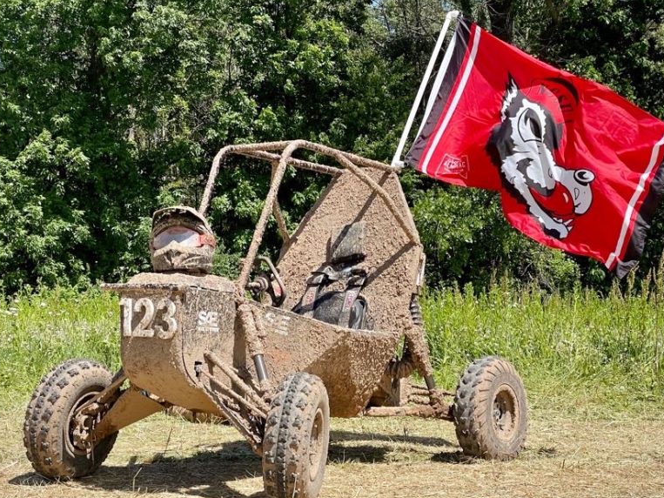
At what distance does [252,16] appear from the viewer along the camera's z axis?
22930 millimetres

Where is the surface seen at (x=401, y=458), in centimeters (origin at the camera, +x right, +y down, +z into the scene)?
(54, 162, 760)

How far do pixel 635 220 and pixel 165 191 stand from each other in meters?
15.6

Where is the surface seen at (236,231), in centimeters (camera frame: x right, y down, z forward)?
(-217, -40, 2216)

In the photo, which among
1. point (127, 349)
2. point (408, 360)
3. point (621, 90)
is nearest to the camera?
point (127, 349)

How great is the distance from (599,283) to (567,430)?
45.2 ft

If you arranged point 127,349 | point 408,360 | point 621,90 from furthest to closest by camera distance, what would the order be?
1. point 621,90
2. point 408,360
3. point 127,349

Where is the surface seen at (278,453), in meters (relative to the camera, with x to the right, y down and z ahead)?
(-0.29, 1.11, 5.33)

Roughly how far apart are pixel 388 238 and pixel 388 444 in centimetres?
179

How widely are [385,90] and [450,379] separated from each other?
41.3ft

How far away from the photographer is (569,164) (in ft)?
27.0

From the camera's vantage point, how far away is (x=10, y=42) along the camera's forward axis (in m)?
22.1

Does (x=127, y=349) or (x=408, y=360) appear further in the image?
(x=408, y=360)

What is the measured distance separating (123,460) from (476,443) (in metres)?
2.65

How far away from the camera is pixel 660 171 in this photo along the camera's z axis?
8175mm

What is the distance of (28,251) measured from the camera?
2084cm

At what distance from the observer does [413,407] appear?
725 cm

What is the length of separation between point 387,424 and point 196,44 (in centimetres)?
1424

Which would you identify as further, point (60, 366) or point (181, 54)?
point (181, 54)

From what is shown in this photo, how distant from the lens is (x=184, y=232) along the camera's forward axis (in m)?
6.00

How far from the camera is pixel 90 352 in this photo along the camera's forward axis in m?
11.2

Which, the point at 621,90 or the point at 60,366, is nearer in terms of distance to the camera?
the point at 60,366

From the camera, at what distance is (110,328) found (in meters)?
11.8
